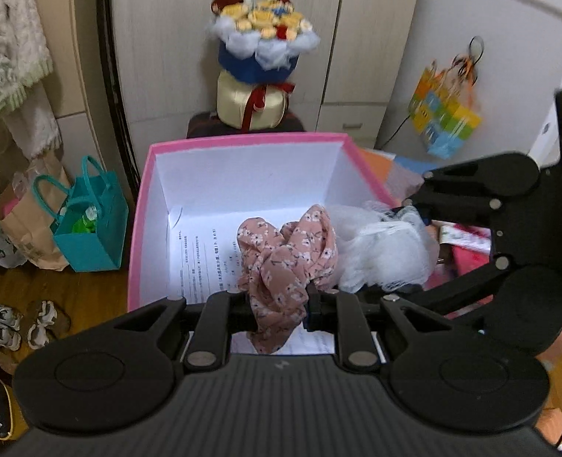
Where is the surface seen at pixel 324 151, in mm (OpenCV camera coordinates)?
(47, -82, 284)

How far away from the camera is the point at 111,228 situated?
29.43 inches

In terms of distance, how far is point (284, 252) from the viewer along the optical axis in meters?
0.117

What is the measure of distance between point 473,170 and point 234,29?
53.9 centimetres

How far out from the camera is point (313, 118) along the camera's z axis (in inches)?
39.64

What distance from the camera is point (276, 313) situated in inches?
3.64

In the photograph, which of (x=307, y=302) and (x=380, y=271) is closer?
(x=307, y=302)

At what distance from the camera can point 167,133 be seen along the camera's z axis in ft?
2.743

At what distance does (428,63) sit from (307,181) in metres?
0.917

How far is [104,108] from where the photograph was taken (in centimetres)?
85.1

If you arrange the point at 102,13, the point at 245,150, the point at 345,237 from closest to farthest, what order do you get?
the point at 345,237
the point at 245,150
the point at 102,13

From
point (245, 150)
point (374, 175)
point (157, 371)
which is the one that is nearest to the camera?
point (157, 371)

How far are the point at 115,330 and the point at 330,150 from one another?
0.878 feet

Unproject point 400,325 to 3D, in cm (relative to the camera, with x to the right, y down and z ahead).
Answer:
(3.6, 3.0, 7.4)

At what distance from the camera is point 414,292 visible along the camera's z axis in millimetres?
125

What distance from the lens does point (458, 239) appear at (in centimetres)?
32.4

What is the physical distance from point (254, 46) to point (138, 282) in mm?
521

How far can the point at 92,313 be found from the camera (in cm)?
83.2

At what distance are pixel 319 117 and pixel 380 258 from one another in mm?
991

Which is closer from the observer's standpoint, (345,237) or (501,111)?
(345,237)

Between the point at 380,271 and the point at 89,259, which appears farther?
the point at 89,259

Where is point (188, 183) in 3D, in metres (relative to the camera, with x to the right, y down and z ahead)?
(-0.099, -0.047, 0.279)

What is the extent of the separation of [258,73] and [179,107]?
35.7 centimetres
